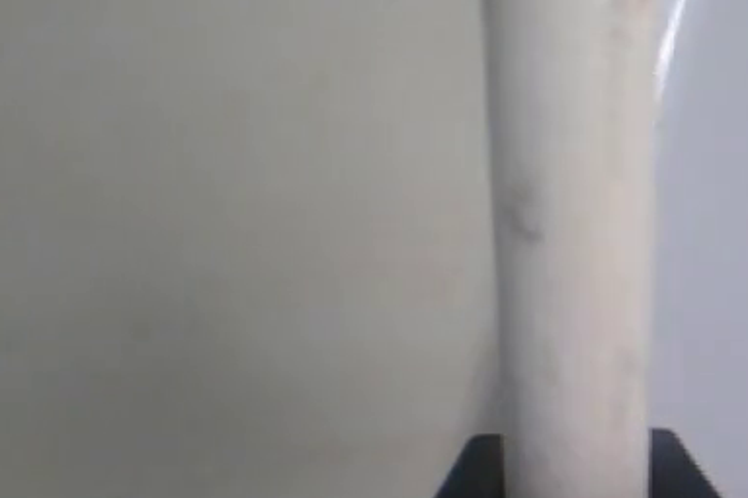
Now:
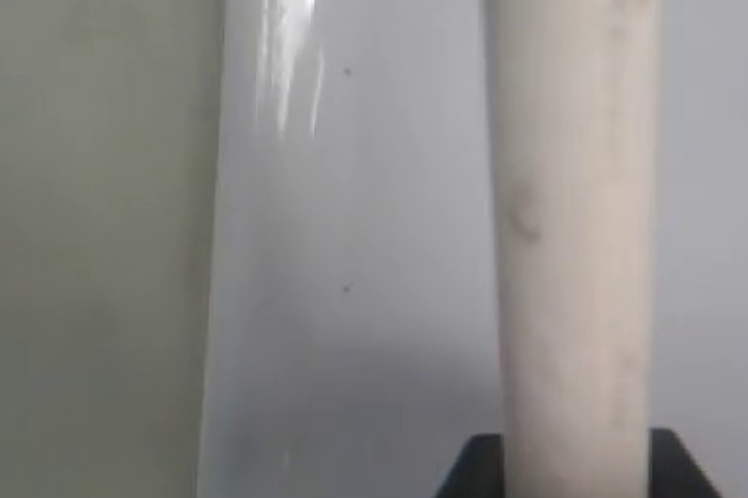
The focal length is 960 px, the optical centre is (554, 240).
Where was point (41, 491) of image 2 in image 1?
[370, 406]
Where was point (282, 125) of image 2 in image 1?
hidden
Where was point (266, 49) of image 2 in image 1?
hidden
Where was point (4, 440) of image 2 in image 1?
[348, 368]
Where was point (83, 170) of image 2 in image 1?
[449, 180]
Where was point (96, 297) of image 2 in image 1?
[442, 268]
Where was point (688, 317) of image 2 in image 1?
out of view
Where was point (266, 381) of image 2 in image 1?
hidden
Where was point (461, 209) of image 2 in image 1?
[726, 216]
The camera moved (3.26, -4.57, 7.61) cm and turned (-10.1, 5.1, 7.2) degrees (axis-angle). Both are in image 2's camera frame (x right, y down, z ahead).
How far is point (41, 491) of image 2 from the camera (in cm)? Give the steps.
In image 1: (370, 406)
Lens distortion: small
Without the rotation = (370, 406) rotated by (10.1, -5.1, -7.2) degrees = (296, 264)
Parallax in x = 296 - 41 = 255 px
Pixels from centre = 296 - 554 = -258 px
Depth = (focal length · move right - pixels from centre · move ahead) / parallax = (960 · 3.26 - (-258) · 7.61) / 255 = (3129.6 - (-1963.38)) / 255 = 5092.98 / 255 = 20.0 cm
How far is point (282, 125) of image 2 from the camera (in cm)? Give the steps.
In image 1: hidden, so can't triangulate
Depth by eye ≈ 16.2 cm
